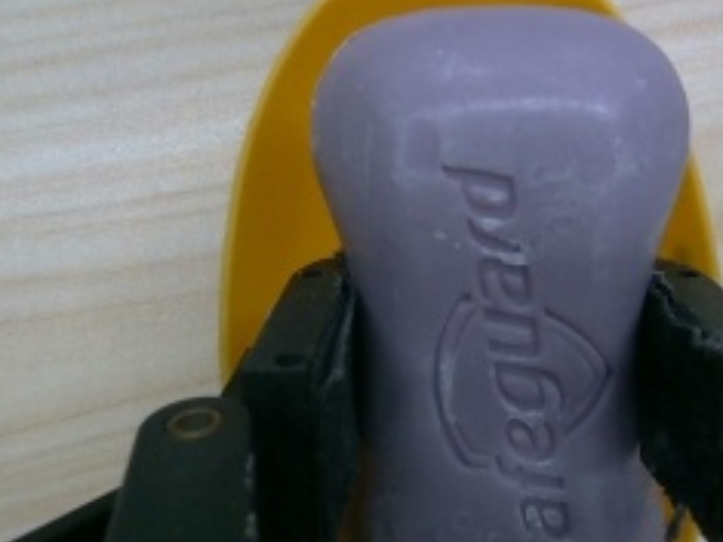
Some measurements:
**Is a purple soap in the frame? True or false?**
true

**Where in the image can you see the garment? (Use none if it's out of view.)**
none

**Work out how far the spot at x=635, y=143 is from the camera's viewpoint. Report lengths in cm. Leave out the unit.**
7.2

**Locate a yellow dish and estimate the distance from the camera (cm). (Use none if it's out of view.)**
x=278, y=217, 9.4 centimeters

